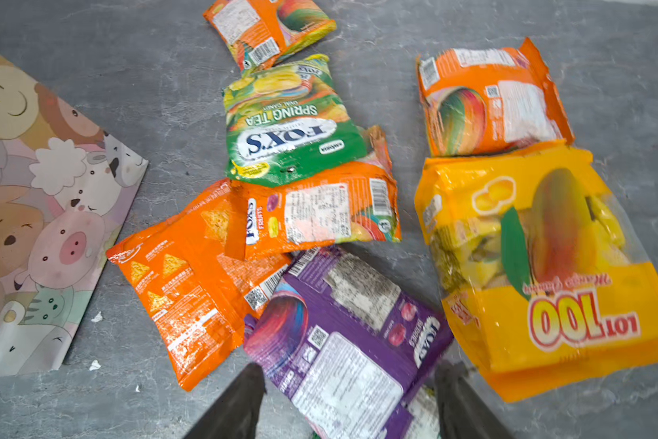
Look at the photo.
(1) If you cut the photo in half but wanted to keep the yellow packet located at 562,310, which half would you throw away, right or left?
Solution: left
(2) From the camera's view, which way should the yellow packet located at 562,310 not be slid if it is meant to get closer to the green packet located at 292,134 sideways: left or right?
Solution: right
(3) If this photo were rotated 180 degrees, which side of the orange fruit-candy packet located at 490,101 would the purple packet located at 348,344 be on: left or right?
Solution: right
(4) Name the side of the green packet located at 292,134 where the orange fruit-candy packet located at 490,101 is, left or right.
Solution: right
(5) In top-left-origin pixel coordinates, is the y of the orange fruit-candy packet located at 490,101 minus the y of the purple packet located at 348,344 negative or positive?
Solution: negative
